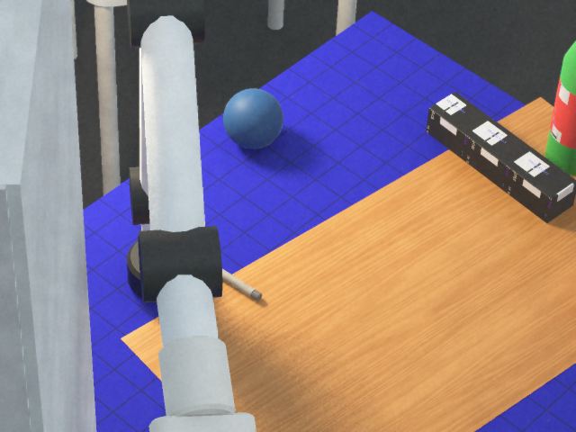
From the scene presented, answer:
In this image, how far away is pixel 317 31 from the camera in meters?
3.32

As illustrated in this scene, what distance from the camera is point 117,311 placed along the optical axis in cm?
185.7

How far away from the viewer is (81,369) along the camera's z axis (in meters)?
1.48

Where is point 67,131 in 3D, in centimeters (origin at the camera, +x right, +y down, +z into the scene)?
(-15.8, -6.0, 130.6)

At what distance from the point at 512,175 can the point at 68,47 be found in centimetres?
78.3

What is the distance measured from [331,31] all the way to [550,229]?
1418 mm

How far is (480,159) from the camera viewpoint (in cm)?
200.3

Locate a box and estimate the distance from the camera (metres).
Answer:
(501, 157), 1.979 metres

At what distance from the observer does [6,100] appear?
1038 mm

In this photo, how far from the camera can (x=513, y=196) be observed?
198.8 centimetres

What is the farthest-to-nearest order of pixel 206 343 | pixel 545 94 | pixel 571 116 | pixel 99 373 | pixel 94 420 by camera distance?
pixel 545 94 → pixel 571 116 → pixel 99 373 → pixel 94 420 → pixel 206 343

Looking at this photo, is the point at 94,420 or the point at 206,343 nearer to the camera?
the point at 206,343

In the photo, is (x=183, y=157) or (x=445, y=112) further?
(x=445, y=112)

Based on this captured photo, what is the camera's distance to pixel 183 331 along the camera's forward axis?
1.39 metres

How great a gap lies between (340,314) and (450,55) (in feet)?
4.89

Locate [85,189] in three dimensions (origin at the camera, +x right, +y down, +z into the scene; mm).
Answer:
(-336, -44, 3016)

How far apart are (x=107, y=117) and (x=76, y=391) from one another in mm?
1446

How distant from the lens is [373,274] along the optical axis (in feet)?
6.25
